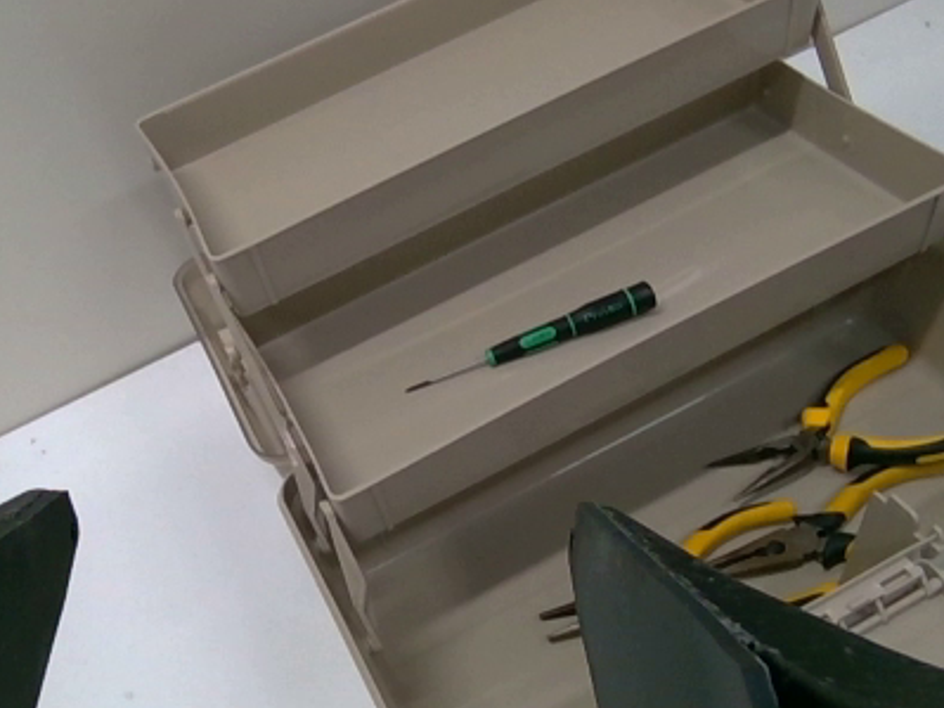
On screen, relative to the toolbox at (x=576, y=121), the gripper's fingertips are lower.
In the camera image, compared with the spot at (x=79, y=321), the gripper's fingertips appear lower.
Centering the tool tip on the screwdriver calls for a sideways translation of 15 cm right.
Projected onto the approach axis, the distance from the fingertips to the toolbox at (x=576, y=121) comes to 36 cm.
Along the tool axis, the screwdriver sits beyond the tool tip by 29 cm.
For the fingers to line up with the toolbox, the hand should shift 12 cm right.
